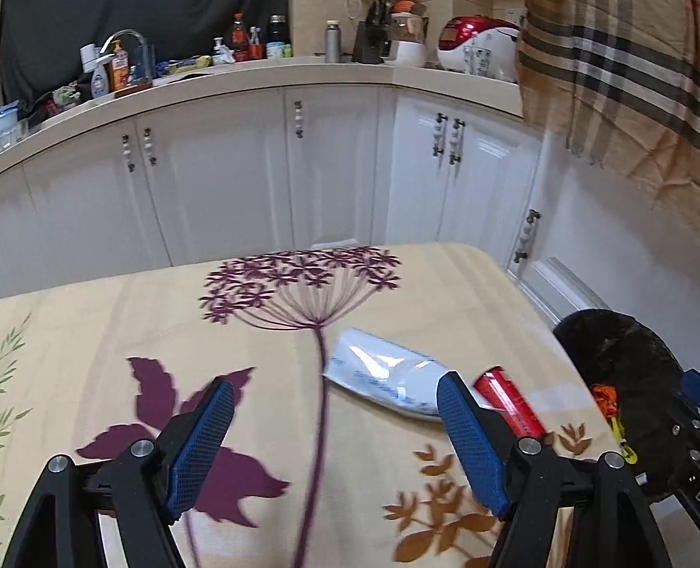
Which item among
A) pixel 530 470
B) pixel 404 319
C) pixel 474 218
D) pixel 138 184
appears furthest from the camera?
pixel 138 184

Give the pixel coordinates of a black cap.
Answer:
[277, 20]

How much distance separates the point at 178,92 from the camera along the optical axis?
0.677 m

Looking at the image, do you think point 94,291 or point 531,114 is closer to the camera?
point 94,291

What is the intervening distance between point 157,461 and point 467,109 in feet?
2.650

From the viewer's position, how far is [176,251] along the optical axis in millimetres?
977

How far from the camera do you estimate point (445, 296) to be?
25.4cm

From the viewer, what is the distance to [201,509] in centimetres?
12.2

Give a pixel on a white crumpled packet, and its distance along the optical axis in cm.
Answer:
[384, 374], 17.0 cm

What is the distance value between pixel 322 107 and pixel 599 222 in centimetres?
79.7

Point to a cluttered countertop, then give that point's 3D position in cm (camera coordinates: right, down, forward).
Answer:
(161,74), at (-78.4, -90.6, 99.8)

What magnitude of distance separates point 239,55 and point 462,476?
1.581 metres

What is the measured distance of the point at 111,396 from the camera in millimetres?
168

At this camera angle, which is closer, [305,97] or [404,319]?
[404,319]

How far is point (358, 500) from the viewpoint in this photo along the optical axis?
0.134 m

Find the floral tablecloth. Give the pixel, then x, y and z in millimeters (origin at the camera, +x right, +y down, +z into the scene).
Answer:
(119, 345), at (-179, 46, 203)

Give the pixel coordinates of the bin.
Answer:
[617,366]

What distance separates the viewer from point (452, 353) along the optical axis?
20.9cm

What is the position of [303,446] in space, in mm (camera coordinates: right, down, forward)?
(-24, 87, 157)

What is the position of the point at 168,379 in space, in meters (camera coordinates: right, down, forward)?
(-0.120, 0.062, 0.185)

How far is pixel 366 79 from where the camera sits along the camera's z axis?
0.842m

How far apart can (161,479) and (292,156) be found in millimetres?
997
